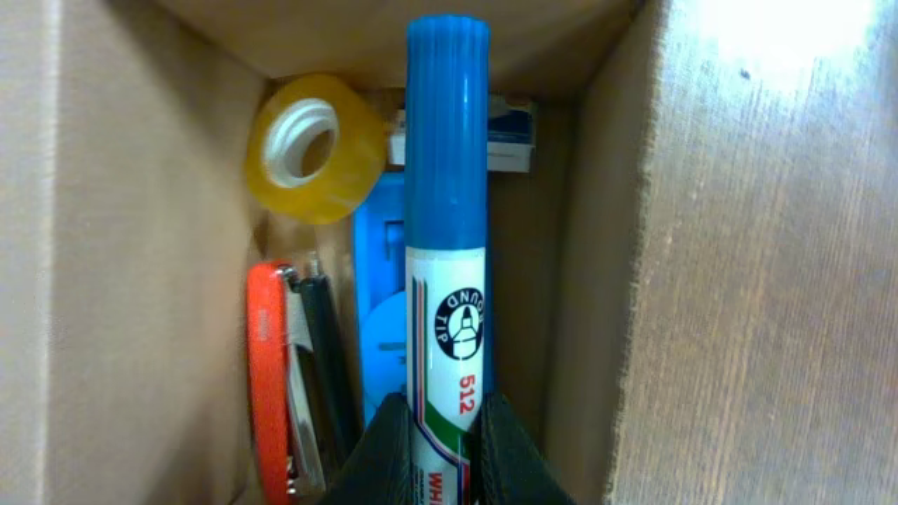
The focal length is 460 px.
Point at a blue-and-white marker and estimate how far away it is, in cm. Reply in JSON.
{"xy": [446, 86], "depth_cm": 7.6}
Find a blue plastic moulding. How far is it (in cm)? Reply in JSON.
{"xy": [379, 230], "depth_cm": 17.8}
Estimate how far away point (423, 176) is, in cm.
7.8
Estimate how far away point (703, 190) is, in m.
0.19
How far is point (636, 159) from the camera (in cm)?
9.7
